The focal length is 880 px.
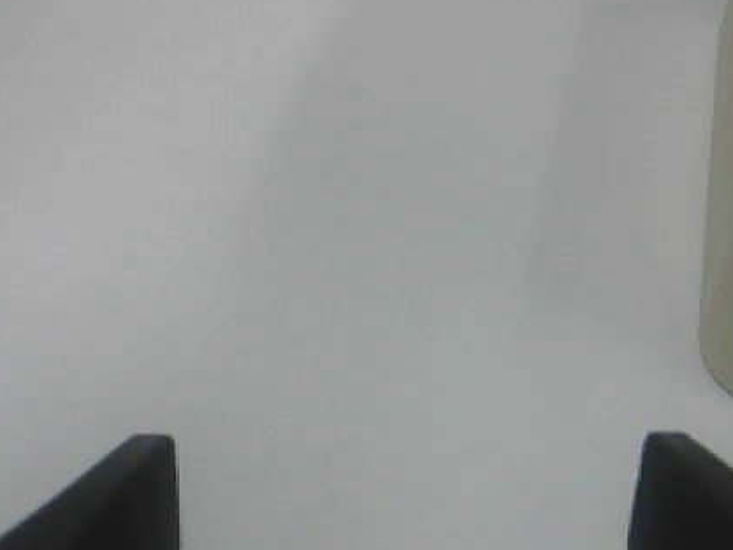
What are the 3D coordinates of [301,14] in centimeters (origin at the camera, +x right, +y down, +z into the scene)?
(-4.2, -16.7, 56.8)

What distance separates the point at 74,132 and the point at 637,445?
34.4 centimetres

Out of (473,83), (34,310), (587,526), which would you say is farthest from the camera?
(473,83)

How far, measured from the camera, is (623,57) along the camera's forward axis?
1.771ft

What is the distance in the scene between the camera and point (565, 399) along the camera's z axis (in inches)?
15.51

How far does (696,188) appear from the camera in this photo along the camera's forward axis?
0.471 m

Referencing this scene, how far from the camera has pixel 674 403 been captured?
1.287 ft

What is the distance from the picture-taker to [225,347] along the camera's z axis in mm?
414

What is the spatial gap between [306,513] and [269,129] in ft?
0.759

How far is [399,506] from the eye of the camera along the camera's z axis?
36.5 centimetres

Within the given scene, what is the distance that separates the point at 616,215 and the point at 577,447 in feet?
0.458

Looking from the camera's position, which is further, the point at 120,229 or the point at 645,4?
the point at 645,4

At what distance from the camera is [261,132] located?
0.502 m

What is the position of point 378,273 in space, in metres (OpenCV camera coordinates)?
(0.006, -0.001, 0.440)

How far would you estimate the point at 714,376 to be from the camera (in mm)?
399

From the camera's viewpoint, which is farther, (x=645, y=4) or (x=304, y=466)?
(x=645, y=4)

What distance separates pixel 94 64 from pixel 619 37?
0.325 m

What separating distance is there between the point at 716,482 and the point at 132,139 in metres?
0.446

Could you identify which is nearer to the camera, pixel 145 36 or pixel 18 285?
pixel 18 285

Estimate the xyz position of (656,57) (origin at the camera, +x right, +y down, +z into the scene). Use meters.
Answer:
(0.179, -0.135, 0.538)

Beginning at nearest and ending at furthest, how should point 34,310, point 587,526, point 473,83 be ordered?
1. point 587,526
2. point 34,310
3. point 473,83

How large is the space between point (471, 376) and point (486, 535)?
0.243ft

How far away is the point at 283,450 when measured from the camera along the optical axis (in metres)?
0.382
